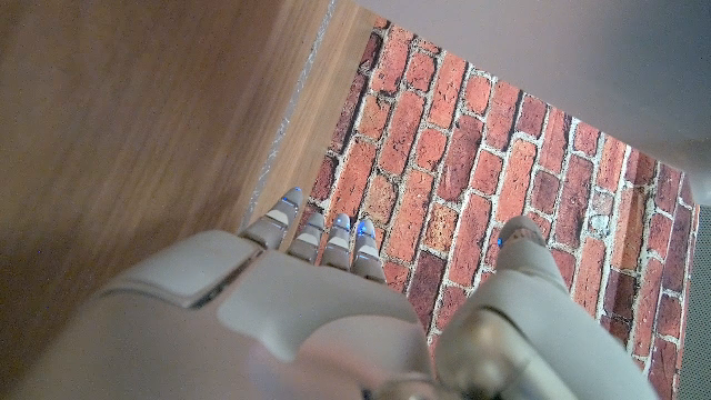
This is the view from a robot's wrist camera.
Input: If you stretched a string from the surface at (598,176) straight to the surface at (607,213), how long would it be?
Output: They're about 8.0 cm apart.
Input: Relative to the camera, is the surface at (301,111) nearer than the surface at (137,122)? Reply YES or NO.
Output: NO
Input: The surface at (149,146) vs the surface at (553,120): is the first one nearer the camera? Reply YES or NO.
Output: YES
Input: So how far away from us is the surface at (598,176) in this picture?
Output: The surface at (598,176) sits about 55.7 cm away.
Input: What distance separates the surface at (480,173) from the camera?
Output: The surface at (480,173) sits about 53.7 cm away.
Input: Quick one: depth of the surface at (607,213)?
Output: It's roughly 54.9 cm from the lens.
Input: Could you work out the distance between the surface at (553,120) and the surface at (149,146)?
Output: I'd say 72.1 cm.
